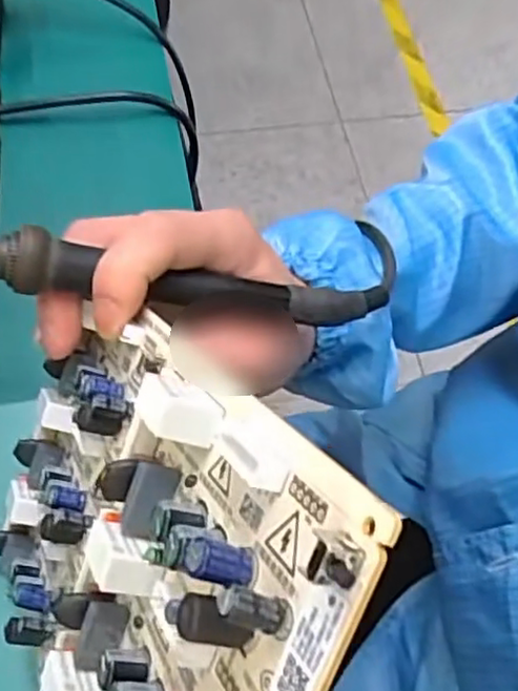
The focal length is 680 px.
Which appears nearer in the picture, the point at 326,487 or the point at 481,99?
the point at 326,487

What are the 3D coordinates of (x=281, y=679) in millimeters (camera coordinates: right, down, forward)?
(3, 60, 121)

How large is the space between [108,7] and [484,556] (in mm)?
406

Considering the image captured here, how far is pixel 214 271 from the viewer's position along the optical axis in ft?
0.820

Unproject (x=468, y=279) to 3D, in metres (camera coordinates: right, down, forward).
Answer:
(0.104, -0.032, 0.368)

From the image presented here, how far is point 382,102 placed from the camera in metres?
1.500

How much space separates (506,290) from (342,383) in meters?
0.118

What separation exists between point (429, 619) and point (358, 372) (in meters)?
0.207

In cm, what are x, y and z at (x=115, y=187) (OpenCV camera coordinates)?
(-10.1, -10.8, 46.6)

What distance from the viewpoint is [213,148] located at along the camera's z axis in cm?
137.4

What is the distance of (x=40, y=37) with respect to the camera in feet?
1.550

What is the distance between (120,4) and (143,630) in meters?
0.423

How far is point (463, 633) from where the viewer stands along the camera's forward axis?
32.8 cm

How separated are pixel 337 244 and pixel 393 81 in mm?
1327

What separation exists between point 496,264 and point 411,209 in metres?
0.053

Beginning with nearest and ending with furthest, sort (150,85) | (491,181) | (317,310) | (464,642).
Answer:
(317,310)
(464,642)
(491,181)
(150,85)

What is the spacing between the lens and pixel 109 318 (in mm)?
222

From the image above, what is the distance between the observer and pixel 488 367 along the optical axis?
0.459 m

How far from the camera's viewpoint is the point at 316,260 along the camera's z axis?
0.304m

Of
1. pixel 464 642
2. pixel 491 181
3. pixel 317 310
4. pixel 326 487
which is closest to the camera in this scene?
pixel 326 487

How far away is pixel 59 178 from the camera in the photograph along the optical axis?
450 mm

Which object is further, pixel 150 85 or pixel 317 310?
pixel 150 85

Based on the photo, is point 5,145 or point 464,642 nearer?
point 464,642
